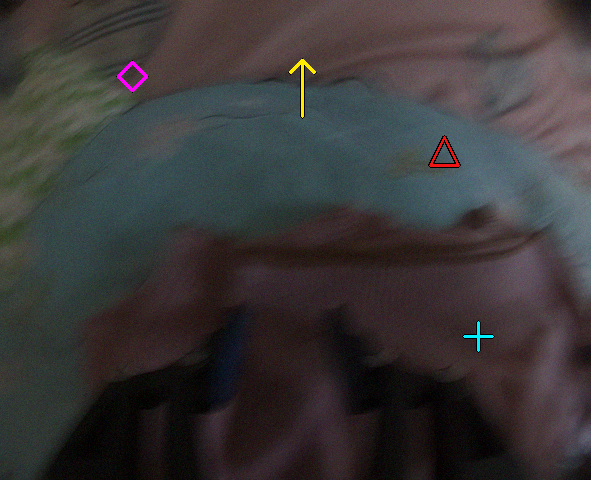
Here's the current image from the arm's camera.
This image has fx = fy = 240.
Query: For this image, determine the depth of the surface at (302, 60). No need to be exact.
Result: 24cm
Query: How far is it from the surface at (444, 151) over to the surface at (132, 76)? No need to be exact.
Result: 40cm
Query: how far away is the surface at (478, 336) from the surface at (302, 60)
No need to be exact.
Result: 32cm
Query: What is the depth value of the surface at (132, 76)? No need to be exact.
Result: 22cm
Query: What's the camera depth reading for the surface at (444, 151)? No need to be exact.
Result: 22cm
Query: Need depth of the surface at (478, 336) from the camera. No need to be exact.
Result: 11cm
